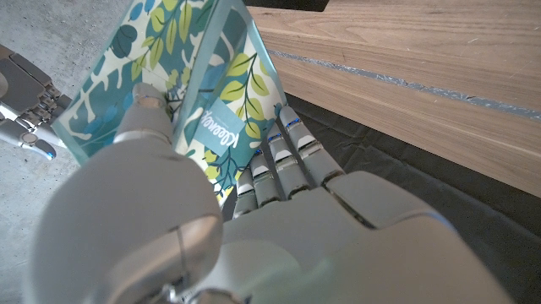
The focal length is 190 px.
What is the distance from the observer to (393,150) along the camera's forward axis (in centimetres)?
54.7

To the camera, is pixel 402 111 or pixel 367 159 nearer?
pixel 402 111

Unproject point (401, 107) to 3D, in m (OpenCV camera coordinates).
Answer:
(0.284, -0.094, 0.397)

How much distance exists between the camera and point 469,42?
213 mm

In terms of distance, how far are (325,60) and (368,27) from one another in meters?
0.144

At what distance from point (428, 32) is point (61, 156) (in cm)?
109.9

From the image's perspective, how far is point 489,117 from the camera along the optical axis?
0.286 metres

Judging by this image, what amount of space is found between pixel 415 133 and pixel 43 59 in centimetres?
111.7

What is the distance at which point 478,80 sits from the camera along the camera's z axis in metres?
0.245

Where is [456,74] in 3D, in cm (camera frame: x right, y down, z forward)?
(25.7, -10.2, 25.6)

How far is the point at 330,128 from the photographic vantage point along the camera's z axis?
66.0cm

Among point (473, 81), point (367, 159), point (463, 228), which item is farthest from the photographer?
point (367, 159)

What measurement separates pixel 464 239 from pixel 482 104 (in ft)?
1.063

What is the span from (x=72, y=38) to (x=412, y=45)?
0.965 metres

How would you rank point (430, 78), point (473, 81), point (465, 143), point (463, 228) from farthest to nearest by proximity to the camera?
point (463, 228) > point (465, 143) > point (430, 78) > point (473, 81)

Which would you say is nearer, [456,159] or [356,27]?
[356,27]

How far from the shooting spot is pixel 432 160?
0.496 metres

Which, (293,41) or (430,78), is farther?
(293,41)

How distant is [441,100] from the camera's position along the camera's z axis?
31.2cm

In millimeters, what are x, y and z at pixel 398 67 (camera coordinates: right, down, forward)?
(213, -132, 305)

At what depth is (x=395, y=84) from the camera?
0.347 metres

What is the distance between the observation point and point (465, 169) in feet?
1.512

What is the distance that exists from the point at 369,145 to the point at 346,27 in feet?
1.235
